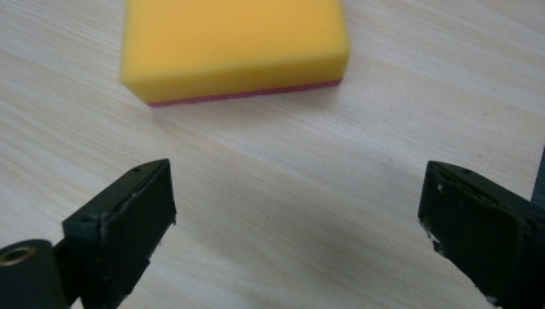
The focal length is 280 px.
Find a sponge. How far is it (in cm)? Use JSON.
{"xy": [234, 44], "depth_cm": 12.8}
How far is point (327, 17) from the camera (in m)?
0.127
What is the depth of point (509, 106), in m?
0.145
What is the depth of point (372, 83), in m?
0.154
